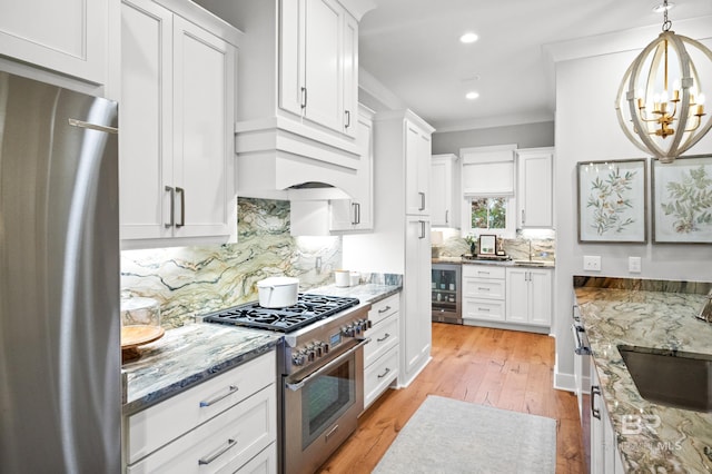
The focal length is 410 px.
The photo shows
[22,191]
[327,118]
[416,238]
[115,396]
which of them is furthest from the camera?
[416,238]

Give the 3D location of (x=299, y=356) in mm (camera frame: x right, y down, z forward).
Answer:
(-276, 587, 2035)

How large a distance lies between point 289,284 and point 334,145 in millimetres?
857

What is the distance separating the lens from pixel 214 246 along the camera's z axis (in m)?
2.33

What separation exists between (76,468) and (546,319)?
5.14 metres

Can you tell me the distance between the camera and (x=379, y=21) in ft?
9.80

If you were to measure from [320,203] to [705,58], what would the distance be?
9.29ft

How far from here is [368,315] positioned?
296 cm

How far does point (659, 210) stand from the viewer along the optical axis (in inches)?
118

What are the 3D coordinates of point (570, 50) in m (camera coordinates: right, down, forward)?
(1.68, -1.46, 3.25)

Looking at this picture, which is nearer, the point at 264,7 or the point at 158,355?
the point at 158,355

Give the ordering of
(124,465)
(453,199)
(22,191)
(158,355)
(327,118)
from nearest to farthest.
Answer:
(22,191), (124,465), (158,355), (327,118), (453,199)

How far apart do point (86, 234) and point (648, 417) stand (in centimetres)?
148

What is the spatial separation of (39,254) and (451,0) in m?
2.72

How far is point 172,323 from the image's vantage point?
6.84 feet

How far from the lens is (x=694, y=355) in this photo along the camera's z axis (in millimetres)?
1599

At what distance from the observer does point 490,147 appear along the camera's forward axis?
582 centimetres

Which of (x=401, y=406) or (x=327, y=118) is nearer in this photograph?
(x=327, y=118)

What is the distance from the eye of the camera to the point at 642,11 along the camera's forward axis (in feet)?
9.15

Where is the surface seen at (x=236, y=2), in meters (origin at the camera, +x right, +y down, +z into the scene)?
(-0.62, -1.20, 2.13)

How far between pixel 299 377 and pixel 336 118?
1500mm

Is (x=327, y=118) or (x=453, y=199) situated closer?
(x=327, y=118)

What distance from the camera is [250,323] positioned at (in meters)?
2.10
